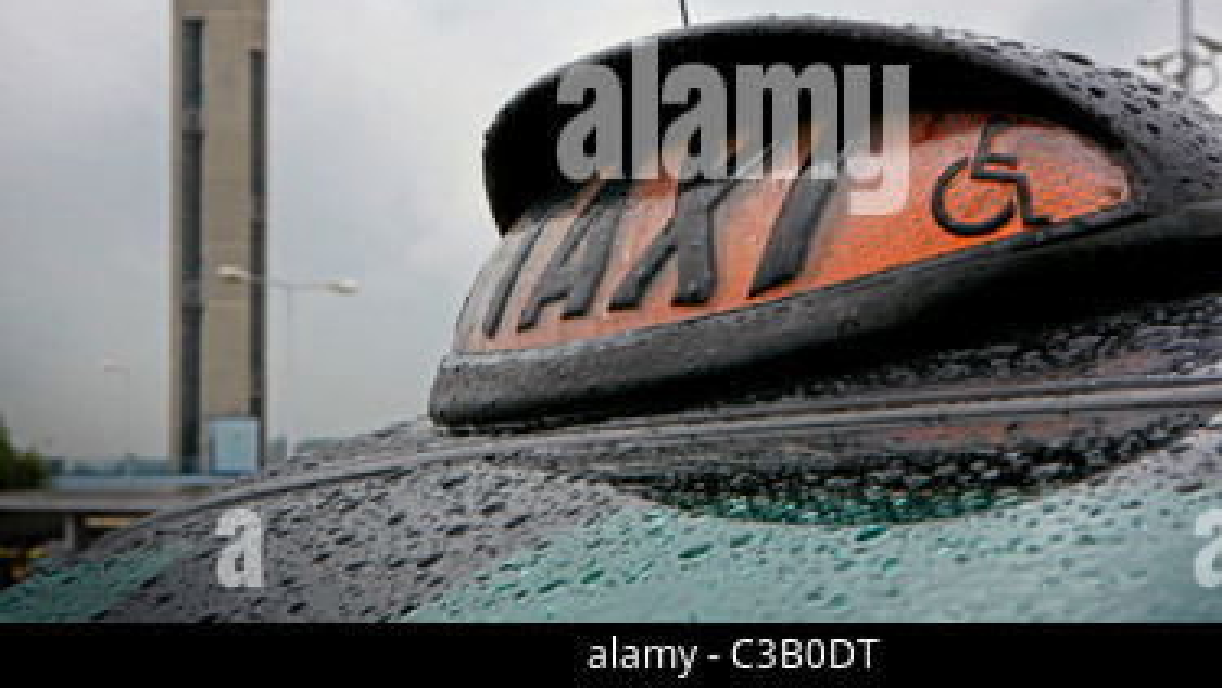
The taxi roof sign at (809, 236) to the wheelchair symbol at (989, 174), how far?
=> 0.1 m
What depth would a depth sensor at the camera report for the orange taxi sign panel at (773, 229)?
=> 1.3 m
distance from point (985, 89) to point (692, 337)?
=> 0.2 m
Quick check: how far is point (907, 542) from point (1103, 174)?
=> 0.3 m
